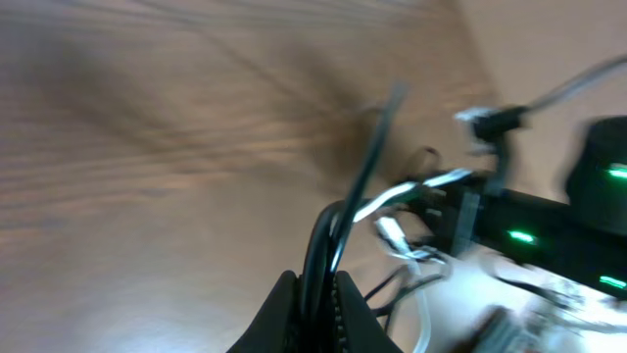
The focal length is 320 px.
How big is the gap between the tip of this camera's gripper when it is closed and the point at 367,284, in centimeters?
38.1

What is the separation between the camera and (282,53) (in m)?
0.469

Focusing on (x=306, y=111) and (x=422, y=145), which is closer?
(x=306, y=111)

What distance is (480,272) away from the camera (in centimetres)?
59.6

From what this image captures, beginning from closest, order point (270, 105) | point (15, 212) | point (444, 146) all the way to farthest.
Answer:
point (15, 212), point (270, 105), point (444, 146)

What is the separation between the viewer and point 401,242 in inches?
14.42

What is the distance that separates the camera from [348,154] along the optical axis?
49.0 centimetres

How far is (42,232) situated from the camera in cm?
27.5

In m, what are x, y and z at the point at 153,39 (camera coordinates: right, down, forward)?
(-0.191, -0.161, 0.370)

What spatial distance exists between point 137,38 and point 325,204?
0.999ft

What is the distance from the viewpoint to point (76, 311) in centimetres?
27.5

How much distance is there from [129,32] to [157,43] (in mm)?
29

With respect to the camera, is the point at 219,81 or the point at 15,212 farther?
the point at 219,81

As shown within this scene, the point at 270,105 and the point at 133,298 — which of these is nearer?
the point at 133,298

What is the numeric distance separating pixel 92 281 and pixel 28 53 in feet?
0.740

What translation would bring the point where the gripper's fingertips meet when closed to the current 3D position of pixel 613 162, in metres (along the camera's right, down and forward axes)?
(0.176, -0.042, 0.090)

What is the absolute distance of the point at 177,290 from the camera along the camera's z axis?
1.052 feet

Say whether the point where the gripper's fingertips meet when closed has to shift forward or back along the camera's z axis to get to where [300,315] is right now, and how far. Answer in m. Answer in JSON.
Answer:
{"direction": "back", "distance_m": 0.017}

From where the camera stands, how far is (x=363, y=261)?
0.456 m

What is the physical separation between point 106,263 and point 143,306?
5.4 centimetres

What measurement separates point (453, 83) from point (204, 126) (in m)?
0.575

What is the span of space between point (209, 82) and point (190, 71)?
2.5cm

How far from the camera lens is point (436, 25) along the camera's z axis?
739mm

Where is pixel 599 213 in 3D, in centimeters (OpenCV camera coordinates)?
(17.3, 2.2, 19.2)

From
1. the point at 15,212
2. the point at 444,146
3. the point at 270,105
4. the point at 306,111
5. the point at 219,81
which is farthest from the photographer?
the point at 444,146

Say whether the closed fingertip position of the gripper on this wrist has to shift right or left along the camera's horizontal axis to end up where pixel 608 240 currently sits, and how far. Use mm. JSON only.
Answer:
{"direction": "right", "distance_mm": 188}

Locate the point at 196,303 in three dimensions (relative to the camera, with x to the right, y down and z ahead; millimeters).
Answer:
(-124, 131, 327)
